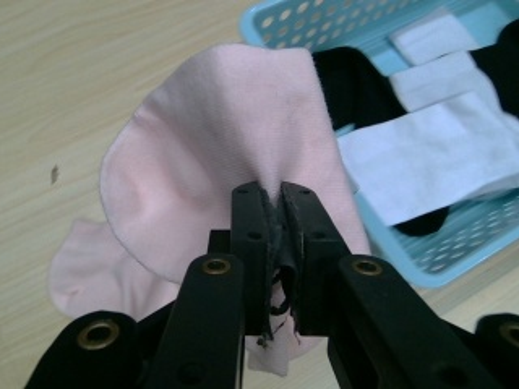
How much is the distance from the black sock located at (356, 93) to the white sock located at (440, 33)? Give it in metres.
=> 0.114 m
